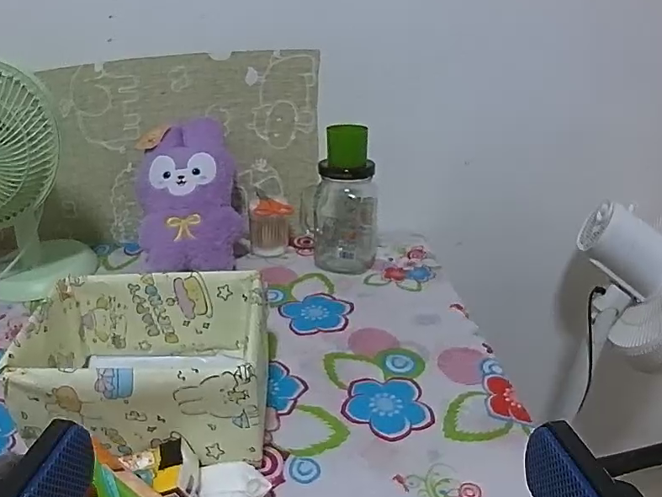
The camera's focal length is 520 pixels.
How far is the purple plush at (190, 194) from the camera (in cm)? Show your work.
Actual size ≈ 13.3 cm
Edges: (137, 197), (234, 193)
Size in pixels = √((234 - 137)² + (197 - 193)²) = 97 px
Depth = focal length · actual size / size in pixels = 520 · 13.3 / 97 = 71.3 cm
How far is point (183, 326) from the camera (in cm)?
48.2
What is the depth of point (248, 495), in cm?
33.2
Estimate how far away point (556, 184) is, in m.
0.79
